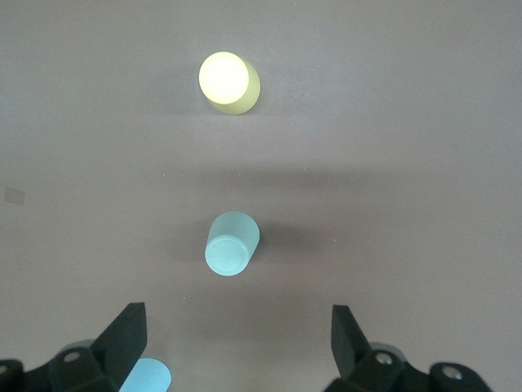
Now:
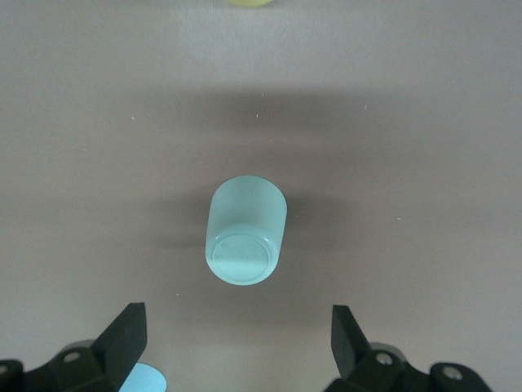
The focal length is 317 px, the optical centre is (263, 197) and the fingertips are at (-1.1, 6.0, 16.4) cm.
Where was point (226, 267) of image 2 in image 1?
[216, 262]
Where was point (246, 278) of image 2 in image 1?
[229, 270]
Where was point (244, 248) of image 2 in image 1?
[228, 250]
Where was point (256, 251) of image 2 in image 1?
[236, 252]
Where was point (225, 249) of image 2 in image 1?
[216, 250]
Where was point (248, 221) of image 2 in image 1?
[232, 234]
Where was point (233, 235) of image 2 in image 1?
[222, 241]
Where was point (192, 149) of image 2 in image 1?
[198, 195]
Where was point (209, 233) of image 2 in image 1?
[207, 243]
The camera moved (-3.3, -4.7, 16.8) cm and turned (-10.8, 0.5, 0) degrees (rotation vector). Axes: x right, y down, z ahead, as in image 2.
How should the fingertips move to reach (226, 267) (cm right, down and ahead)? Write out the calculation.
In image 1: (216, 262)
Lens distortion: small
Without the rotation = (216, 262) rotated by (10.8, -0.5, 0) degrees = (214, 201)
Disparity in y = 201 − 267 = -66 px
Pixels from centre = 201 − 197 = 4 px
Depth = (focal length × move down − pixels from centre × move ahead) / disparity = (317 × (-4.7) − 4 × 16.8) / (-66) = (-1489.9 − 67.2) / (-66) = -1557.1 / (-66) = 23.6 cm
Right of the camera = (x − centre x) × depth / focal length = (226 − 263) × 23.6 / 317 = -2.8 cm
Down from the camera = (y − centre y) × depth / focal length = (267 − 197) × 23.6 / 317 = 5.2 cm
From the fingertips = (right, down, depth) − fingertips = (-2.8, 5.2, 23.6) − (-1.1, 6.0, 16.4) = (-1.7, -0.8, 7.2) cm
Between the fingers? no
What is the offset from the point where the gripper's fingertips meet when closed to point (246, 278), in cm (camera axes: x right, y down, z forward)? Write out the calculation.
In image 1: (229, 270)
Lens distortion: small
Without the rotation = (229, 270) rotated by (10.8, -0.5, 0) degrees = (227, 209)
Disparity in y = 209 − 278 = -69 px
Pixels from centre = 209 − 197 = 12 px
Depth = (focal length × move down − pixels from centre × move ahead) / disparity = (317 × (-4.7) − 12 × 16.8) / (-69) = (-1489.9 − 201.6) / (-69) = -1691.5 / (-69) = 24.5 cm
Right of the camera = (x − centre x) × depth / focal length = (246 − 263) × 24.5 / 317 = -1.3 cm
Down from the camera = (y − centre y) × depth / focal length = (278 − 197) × 24.5 / 317 = 6.3 cm
From the fingertips = (right, down, depth) − fingertips = (-1.3, 6.3, 24.5) − (-1.1, 6.0, 16.4) = (-0.2, 0.3, 8.1) cm
Between the fingers? no
